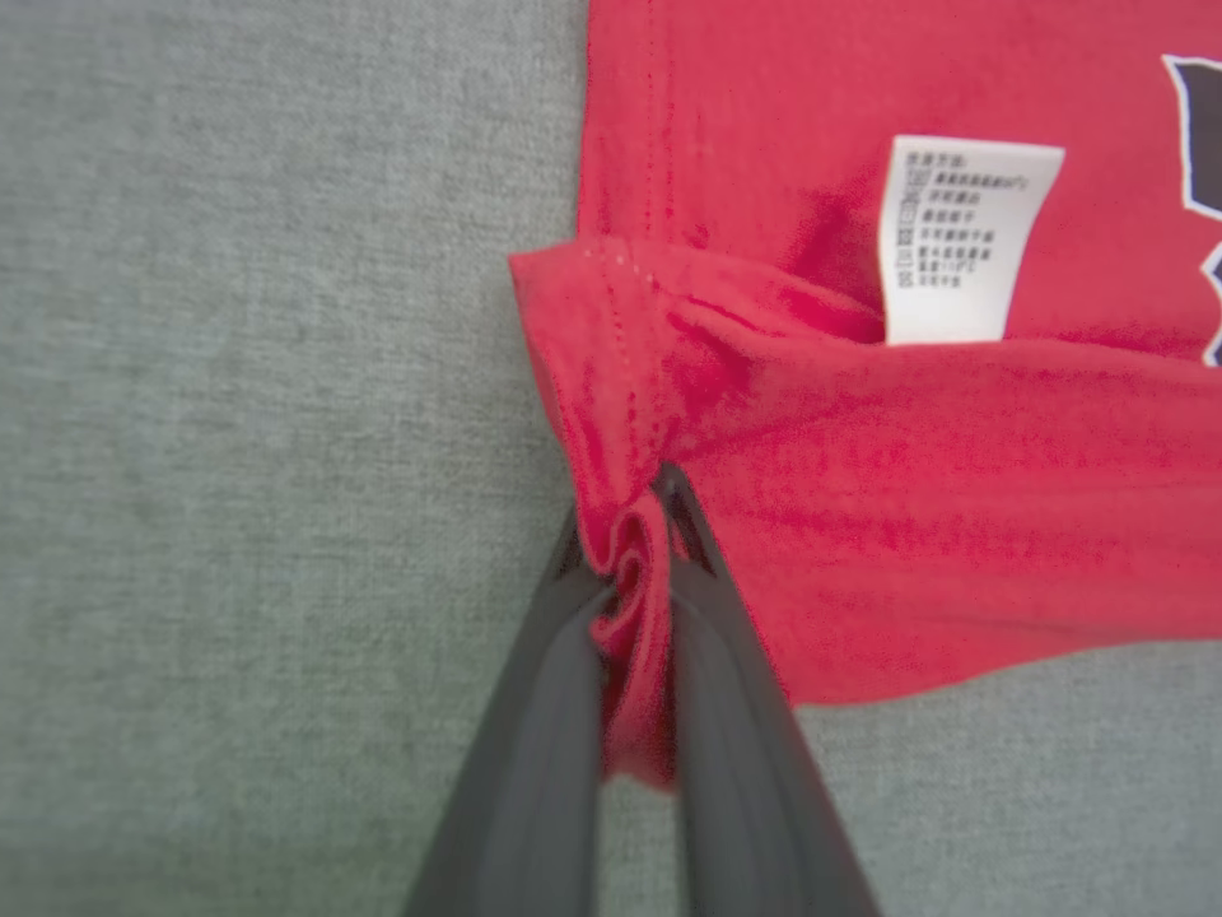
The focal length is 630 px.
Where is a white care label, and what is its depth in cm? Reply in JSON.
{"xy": [961, 237], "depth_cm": 10.3}
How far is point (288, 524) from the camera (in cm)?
9.5
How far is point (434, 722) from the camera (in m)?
0.10
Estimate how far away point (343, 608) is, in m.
0.10
